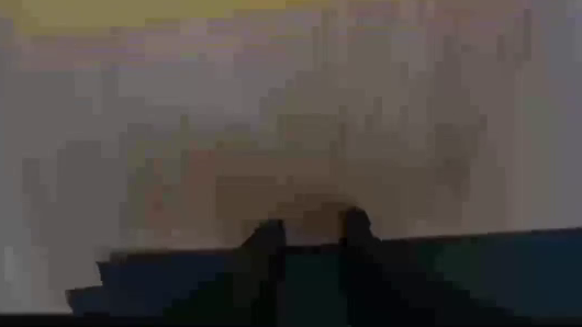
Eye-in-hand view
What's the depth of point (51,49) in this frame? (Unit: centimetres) About 9.4 cm.
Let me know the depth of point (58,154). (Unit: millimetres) Its depth is about 101 mm.
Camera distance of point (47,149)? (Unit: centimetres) 10.1 cm from the camera.
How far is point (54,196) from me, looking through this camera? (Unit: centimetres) It's 10.6 cm away.
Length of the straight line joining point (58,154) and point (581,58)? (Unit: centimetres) It's about 14.5 cm.
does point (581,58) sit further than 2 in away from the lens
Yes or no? yes
